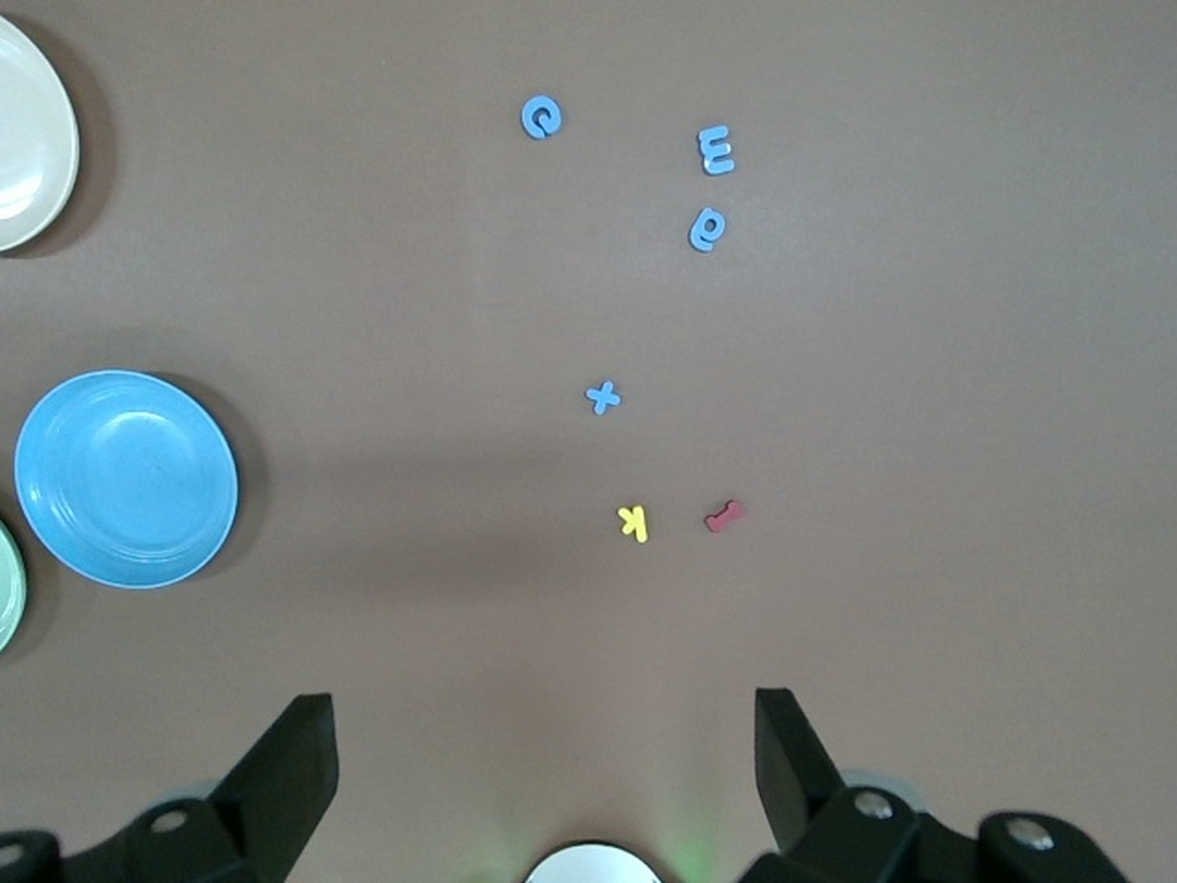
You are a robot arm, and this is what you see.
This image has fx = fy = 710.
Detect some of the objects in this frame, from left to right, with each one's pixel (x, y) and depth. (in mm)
- blue plate: [122, 475]; 643 mm
- blue foam letter: [541, 116]; 592 mm
- blue foam letter: [708, 227]; 605 mm
- blue foam letter: [714, 146]; 591 mm

